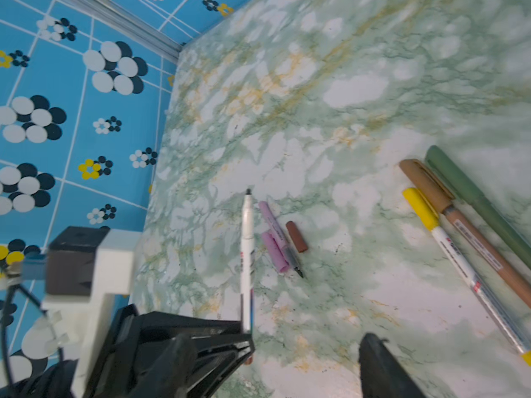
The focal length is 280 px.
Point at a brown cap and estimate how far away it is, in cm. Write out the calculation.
Pixel: (439, 195)
Edges: (408, 159), (447, 206)
Size in pixels = √((447 − 408)² + (206 − 159)²) = 61 px
Actual size ≈ 5.3 cm
Distance from the camera = focal length × actual size ÷ size in pixels = 280 × 5.3 ÷ 61 = 24.3 cm
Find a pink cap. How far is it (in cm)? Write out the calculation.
Pixel: (280, 262)
Edges: (263, 232), (284, 271)
Size in pixels = √((284 − 263)² + (271 − 232)²) = 44 px
Actual size ≈ 5.7 cm
Distance from the camera = focal length × actual size ÷ size in pixels = 280 × 5.7 ÷ 44 = 36.3 cm
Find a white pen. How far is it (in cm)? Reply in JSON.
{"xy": [249, 306], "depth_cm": 22.0}
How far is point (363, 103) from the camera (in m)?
0.33
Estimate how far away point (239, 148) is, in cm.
48.4
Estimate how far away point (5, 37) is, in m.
0.58
